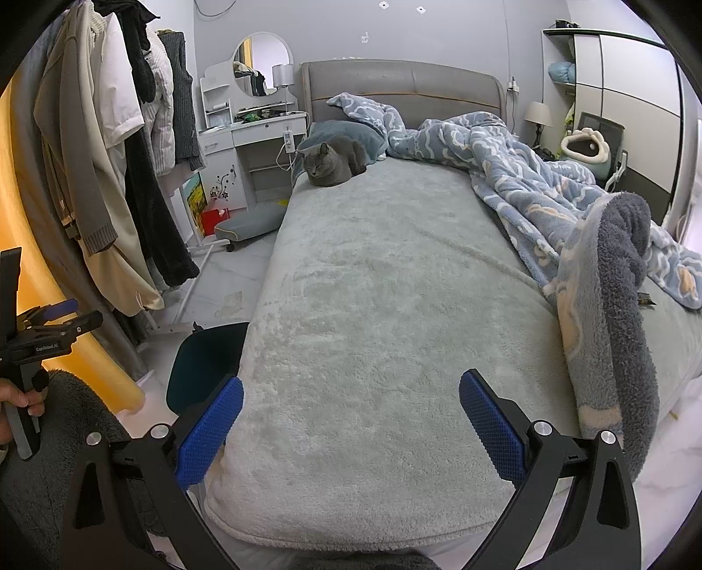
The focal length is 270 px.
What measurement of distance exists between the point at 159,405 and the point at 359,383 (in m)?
0.825

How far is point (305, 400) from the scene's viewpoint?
254 mm

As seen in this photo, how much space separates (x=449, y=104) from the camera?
4.857 ft

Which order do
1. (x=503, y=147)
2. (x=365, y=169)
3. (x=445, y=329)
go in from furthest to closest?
(x=365, y=169)
(x=503, y=147)
(x=445, y=329)

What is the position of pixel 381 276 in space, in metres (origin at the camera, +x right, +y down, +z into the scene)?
(0.048, -0.029, 0.408)

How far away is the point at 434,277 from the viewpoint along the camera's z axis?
40.0 cm

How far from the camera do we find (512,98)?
1488 millimetres

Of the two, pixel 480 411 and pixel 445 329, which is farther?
pixel 445 329

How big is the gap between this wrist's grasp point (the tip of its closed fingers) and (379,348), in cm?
17.5

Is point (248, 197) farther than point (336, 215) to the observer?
Yes

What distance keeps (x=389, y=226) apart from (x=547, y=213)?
0.334 meters

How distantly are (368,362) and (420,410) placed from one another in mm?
79

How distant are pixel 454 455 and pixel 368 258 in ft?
1.097

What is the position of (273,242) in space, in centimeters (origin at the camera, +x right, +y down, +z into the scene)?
(-42.7, -29.6, 144.4)

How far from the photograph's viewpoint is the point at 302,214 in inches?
25.31

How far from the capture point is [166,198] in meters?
1.096

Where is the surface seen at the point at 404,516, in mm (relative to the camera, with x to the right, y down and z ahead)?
(43, 175, 156)

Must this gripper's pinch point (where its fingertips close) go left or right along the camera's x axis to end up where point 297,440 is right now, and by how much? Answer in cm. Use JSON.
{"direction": "left", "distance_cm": 5.0}

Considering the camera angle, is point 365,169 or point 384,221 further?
point 365,169

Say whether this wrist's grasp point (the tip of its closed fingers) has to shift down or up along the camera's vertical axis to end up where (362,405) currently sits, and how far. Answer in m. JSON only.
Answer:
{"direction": "down", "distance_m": 0.070}

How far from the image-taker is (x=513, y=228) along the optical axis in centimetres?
46.8

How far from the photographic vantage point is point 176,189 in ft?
3.486

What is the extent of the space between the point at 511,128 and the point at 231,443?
97.40 inches

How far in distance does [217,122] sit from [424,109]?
1.477 m

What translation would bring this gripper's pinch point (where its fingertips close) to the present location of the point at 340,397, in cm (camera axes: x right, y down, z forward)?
(-1.0, 6.5, 12.3)

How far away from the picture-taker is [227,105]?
55.44 inches

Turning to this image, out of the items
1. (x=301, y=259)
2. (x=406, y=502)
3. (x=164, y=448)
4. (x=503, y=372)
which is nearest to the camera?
(x=164, y=448)
